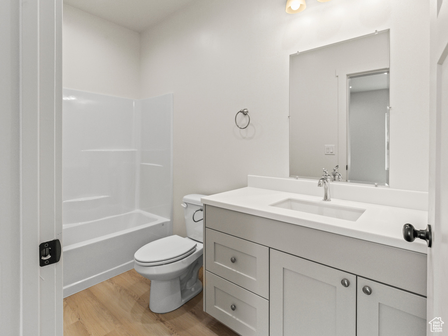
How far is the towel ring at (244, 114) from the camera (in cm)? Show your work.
Opposite edges: (242, 108), (242, 129)
Physical size ≈ 16.6 cm
Apparent size = 129 - 108 = 21 px
Focal length ≈ 240 px
Distance from the camera = focal length * physical size / apparent size = 240 * 16.6 / 21 = 189.7 cm
